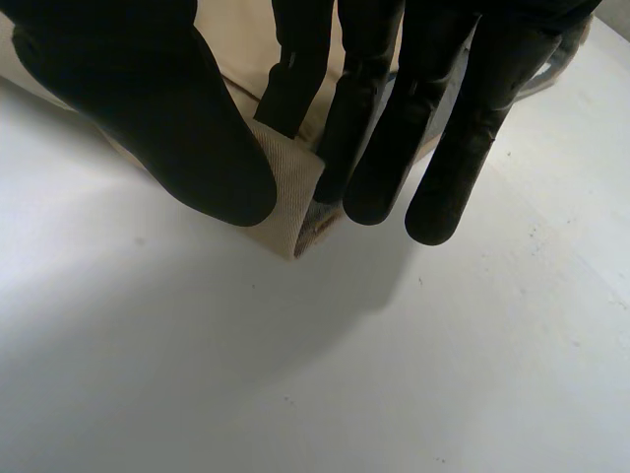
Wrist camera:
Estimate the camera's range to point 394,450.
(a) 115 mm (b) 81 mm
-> a
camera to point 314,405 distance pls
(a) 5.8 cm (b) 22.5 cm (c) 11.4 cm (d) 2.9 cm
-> c
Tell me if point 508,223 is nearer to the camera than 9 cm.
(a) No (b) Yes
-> a
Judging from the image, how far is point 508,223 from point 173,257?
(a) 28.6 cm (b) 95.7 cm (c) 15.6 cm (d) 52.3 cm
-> c
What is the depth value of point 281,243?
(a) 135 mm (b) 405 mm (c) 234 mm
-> a
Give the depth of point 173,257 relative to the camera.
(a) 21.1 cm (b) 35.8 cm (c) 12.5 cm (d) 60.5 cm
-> c
